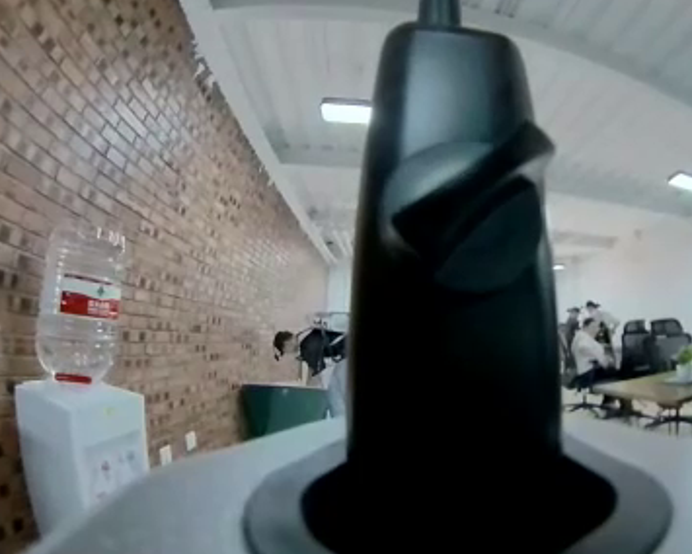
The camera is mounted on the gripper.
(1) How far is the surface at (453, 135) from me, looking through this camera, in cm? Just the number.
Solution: 6.5
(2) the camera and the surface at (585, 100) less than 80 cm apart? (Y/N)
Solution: N
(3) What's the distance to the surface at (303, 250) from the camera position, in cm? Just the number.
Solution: 380.5
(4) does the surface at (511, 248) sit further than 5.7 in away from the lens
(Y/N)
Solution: N
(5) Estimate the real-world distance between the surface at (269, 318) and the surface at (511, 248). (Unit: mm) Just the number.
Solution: 2856
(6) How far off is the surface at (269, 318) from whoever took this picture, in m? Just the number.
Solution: 2.790
